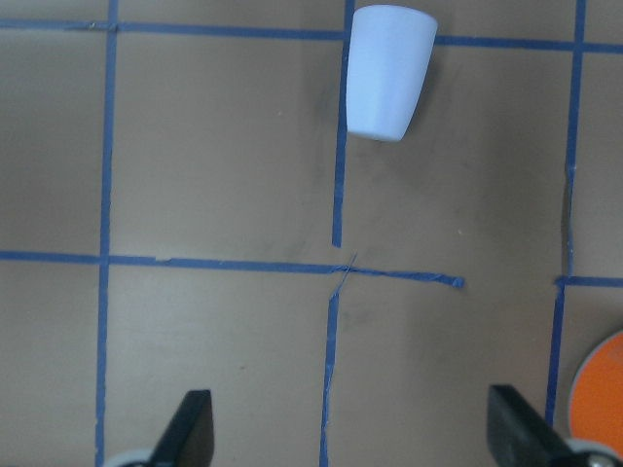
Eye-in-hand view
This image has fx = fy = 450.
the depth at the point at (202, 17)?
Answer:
~45.6 centimeters
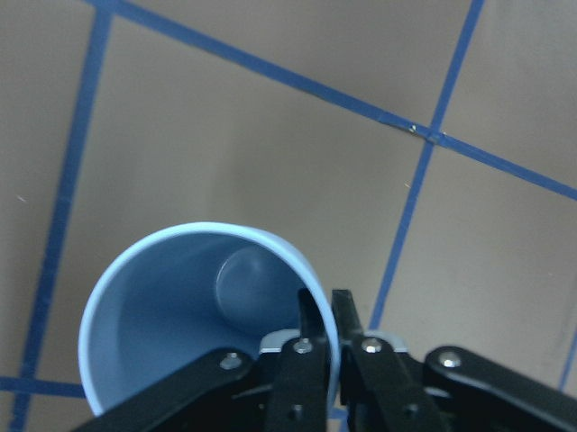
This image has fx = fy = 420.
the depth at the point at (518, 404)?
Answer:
~8.9 centimeters
